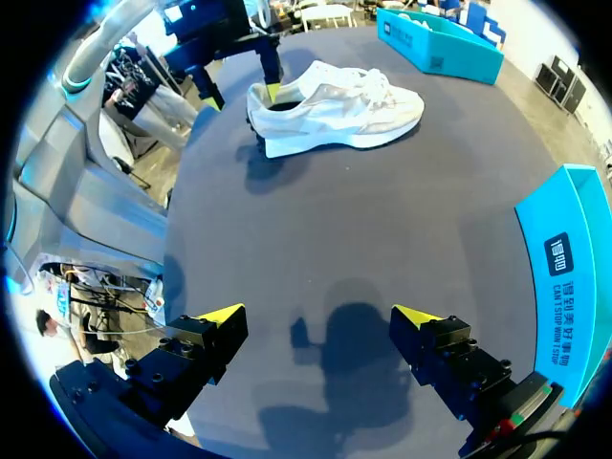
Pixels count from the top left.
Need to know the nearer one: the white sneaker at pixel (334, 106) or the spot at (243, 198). The white sneaker at pixel (334, 106)
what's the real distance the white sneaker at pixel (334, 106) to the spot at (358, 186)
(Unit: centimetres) Approximately 11.9 centimeters
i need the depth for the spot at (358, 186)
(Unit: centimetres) Approximately 27.6 centimeters
